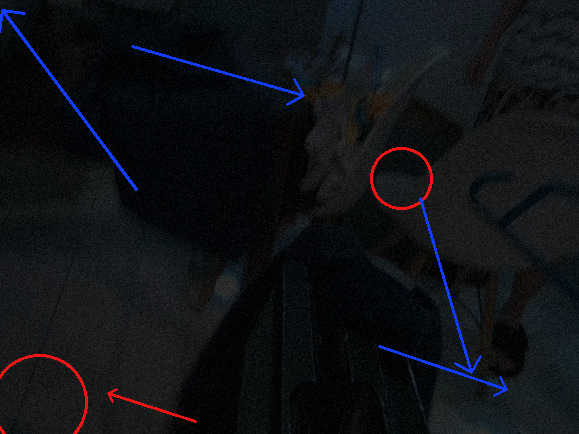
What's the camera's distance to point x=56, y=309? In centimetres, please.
104.8 centimetres
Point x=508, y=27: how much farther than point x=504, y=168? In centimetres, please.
37.3 centimetres
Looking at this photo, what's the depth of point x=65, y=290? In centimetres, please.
110.3 centimetres
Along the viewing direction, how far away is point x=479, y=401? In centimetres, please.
104.3 centimetres
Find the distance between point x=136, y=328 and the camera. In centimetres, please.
104.7 centimetres
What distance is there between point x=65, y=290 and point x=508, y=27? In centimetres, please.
143.1 centimetres
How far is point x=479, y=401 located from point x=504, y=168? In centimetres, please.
70.5 centimetres
